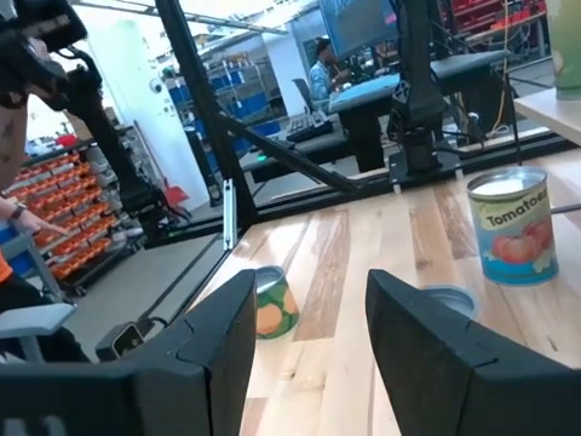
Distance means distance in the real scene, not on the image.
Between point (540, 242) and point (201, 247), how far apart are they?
0.692 meters

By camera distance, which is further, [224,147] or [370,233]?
[224,147]

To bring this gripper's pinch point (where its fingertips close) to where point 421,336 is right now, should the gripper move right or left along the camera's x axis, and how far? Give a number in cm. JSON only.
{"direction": "right", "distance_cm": 1.8}

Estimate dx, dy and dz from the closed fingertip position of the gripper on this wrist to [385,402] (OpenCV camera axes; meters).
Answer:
(0.068, 0.125, 0.199)

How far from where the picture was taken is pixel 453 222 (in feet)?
1.834

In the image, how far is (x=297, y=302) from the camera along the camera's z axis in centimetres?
49.3

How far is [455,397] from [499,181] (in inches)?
14.51

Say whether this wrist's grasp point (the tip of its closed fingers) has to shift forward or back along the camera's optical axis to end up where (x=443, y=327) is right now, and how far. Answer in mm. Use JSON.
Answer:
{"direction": "back", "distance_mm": 37}

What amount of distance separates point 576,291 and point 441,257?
145mm

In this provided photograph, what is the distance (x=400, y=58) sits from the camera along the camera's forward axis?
25.36 inches

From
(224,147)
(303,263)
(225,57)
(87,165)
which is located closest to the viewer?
(303,263)

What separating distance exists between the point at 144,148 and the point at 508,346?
4577mm

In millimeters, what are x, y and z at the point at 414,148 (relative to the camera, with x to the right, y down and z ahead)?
(223, -126, 721)

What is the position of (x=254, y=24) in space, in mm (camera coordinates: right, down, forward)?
(-385, -2057, 4187)

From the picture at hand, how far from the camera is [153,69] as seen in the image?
13.436 ft

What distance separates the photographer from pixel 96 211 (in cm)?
376.9

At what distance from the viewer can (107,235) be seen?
3.826 metres

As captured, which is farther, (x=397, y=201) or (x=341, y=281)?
(x=397, y=201)

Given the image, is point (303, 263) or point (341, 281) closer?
point (341, 281)

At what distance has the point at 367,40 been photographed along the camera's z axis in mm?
1417

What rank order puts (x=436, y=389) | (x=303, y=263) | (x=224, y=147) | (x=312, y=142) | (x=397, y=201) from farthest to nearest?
1. (x=312, y=142)
2. (x=224, y=147)
3. (x=397, y=201)
4. (x=303, y=263)
5. (x=436, y=389)

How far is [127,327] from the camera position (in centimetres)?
45.4

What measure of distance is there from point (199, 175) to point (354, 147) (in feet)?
11.636

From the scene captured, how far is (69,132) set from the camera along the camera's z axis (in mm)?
3736

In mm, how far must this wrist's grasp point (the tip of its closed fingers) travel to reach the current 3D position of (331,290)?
391

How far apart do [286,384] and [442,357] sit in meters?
0.322

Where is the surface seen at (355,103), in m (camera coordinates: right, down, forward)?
(0.182, -0.323, 1.124)
